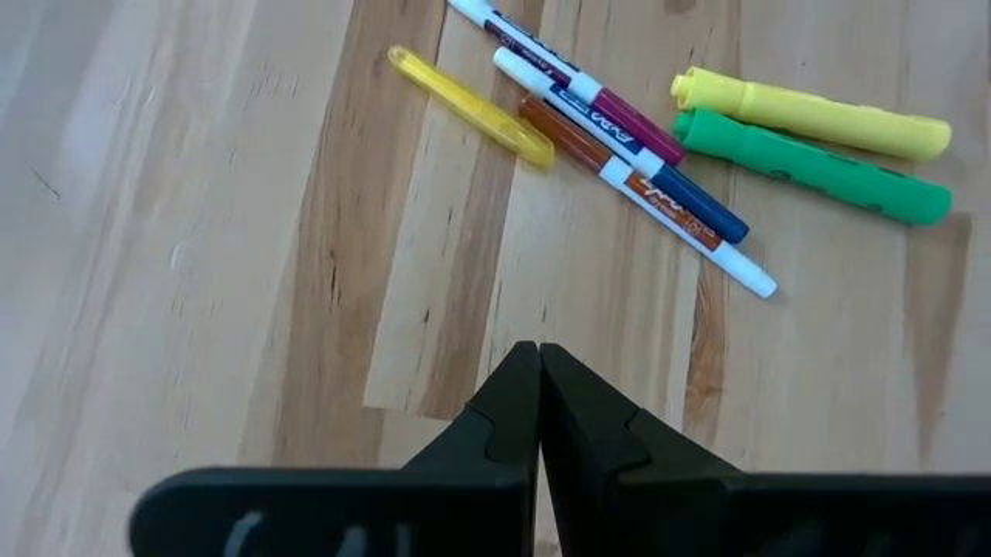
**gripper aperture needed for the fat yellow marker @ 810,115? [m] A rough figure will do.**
0.02 meters.

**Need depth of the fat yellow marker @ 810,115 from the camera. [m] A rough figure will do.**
0.22 meters.

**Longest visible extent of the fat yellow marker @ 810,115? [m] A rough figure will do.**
0.12 meters.

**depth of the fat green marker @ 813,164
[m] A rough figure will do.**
0.22 meters.

